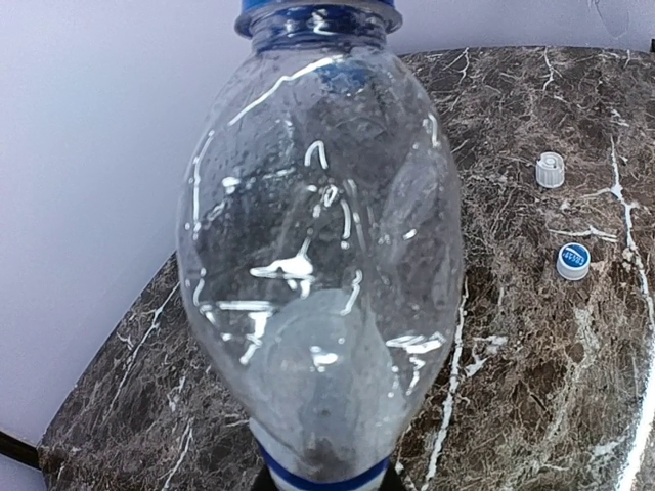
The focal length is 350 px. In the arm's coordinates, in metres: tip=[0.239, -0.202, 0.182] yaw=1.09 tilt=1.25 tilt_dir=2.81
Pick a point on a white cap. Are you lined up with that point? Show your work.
White cap: at (551, 163)
Where the gripper would land if lowered straight down: (425, 482)
Offset right in the image ≈ 0.197 m
Offset up in the image ≈ 0.248 m
Image right, in the arm's axes = (cos(yaw), sin(yaw)) = (cos(1.09), sin(1.09)) = (0.462, 0.887)
Image up, in the arm's axes = (-sin(yaw), cos(yaw)) = (-0.887, 0.462)
Move = offset right * image right + offset up * image up = 0.197 * (0.462, 0.887) + 0.248 * (-0.887, 0.462) = (-0.129, 0.289) m
Target = tip + move = (0.239, -0.202) + (-0.129, 0.289) = (0.110, 0.087) m
Length of the move = sqrt((-0.129)^2 + 0.289^2) = 0.316 m
Lined up (within 0.02 m)? 0.316 >= 0.02, so no
